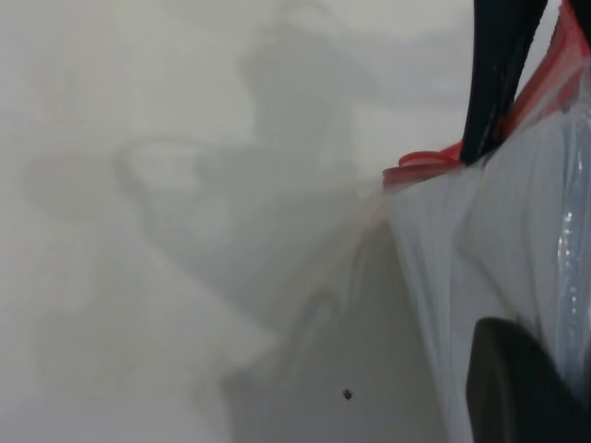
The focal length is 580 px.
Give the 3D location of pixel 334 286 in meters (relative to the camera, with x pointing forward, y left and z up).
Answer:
(0.306, -0.021, -0.035)

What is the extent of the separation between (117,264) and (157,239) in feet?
0.077

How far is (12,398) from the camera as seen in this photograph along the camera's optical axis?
240 mm

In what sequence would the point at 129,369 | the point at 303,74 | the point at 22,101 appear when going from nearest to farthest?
the point at 129,369
the point at 22,101
the point at 303,74

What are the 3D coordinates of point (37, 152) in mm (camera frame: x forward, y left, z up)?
(305, 134, 36)

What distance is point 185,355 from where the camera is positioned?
0.877 feet

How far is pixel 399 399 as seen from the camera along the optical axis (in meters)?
0.283

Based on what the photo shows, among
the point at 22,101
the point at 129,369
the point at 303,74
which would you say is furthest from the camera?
the point at 303,74

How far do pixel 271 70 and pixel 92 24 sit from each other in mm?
113

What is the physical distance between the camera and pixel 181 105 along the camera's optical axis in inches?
13.59

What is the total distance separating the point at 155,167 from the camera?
0.318 metres

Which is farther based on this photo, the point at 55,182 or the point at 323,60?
the point at 323,60

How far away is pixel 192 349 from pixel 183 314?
0.060 feet

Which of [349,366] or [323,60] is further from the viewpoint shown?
[323,60]

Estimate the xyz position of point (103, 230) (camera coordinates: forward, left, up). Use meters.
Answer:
(0.290, 0.095, -0.005)

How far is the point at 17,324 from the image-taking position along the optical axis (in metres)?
0.256

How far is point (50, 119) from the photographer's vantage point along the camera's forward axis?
31.8cm

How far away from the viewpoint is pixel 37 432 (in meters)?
0.235

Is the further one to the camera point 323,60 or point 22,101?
point 323,60

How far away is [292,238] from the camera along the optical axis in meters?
0.316

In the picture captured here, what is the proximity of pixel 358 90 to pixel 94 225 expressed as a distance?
196mm

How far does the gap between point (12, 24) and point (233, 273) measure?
0.666ft

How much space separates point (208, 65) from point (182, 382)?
201 mm
